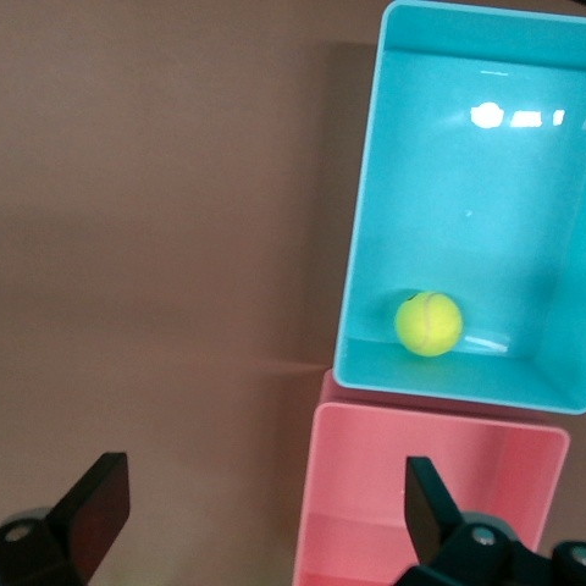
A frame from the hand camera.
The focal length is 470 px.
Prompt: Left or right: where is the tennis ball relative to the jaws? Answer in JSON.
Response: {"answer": "right"}

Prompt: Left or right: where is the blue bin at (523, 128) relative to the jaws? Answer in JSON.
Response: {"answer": "right"}

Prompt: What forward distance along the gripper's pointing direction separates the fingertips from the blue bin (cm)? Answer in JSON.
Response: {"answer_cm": 32.1}

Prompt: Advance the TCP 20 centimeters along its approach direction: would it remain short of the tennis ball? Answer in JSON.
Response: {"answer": true}

